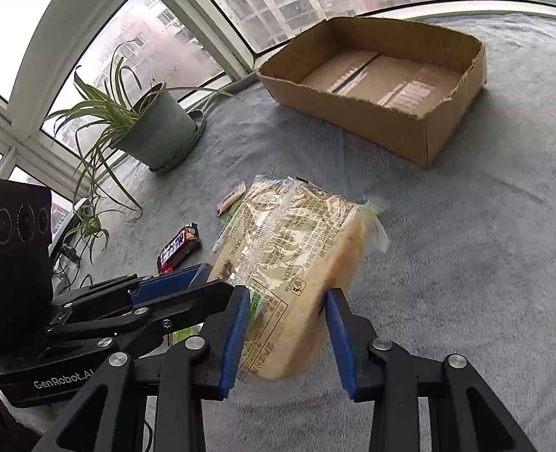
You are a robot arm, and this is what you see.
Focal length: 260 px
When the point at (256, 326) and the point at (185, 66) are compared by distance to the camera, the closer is the point at (256, 326).
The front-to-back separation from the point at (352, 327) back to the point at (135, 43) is 12 inches.
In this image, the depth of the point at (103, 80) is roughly 18 inches.
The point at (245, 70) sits 17 inches from the camera.
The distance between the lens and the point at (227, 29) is 14 inches.
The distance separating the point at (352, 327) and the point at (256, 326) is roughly 2 inches.
